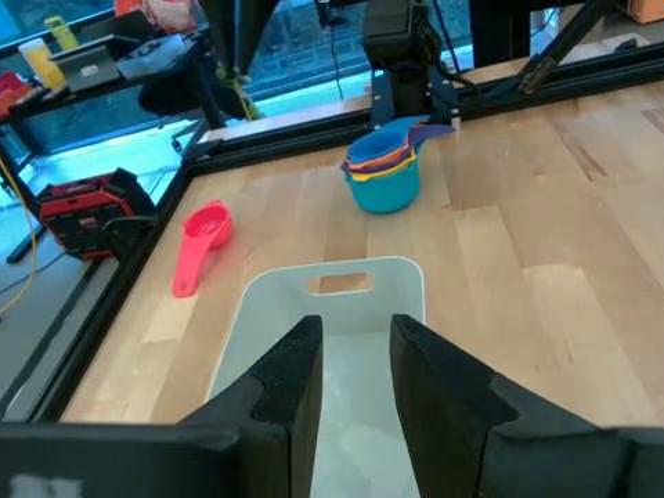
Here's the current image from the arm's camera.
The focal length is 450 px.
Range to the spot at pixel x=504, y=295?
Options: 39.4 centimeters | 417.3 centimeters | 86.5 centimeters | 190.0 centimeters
39.4 centimeters
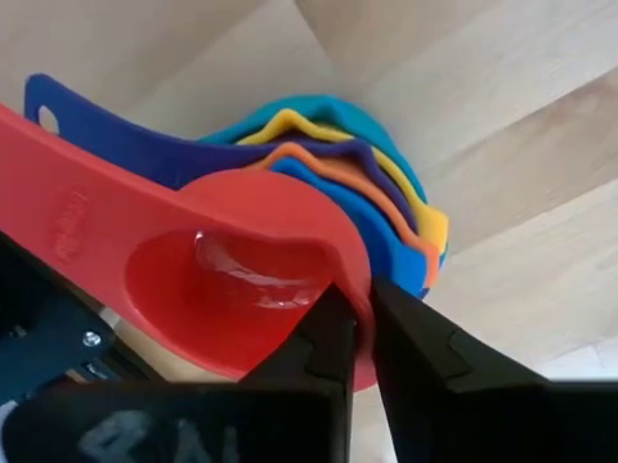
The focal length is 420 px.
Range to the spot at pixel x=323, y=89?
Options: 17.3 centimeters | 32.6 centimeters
17.3 centimeters
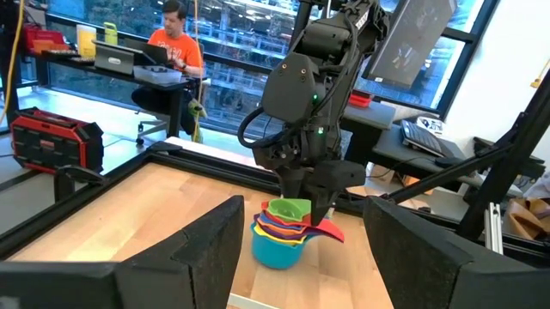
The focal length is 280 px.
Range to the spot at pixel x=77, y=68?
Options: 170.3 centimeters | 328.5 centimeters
170.3 centimeters
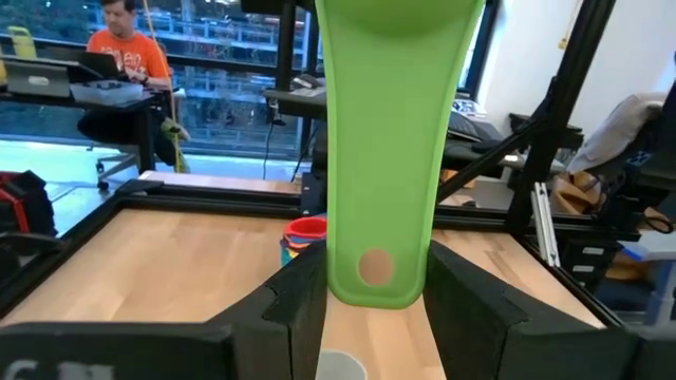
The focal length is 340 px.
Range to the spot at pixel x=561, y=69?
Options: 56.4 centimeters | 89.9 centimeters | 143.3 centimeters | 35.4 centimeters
56.4 centimeters
